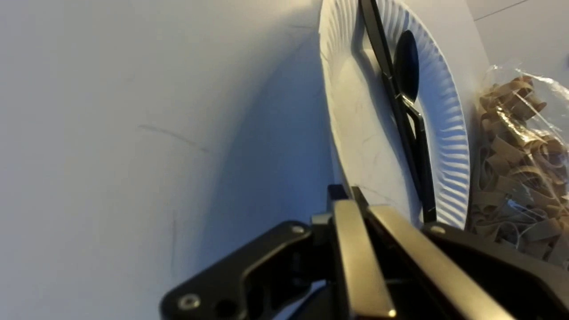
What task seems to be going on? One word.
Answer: Grasping
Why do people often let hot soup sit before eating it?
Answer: To let it cool
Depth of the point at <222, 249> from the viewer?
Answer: 14.8 centimeters
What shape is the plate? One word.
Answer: Round
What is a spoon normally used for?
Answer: It is used for scooping up and eating food.
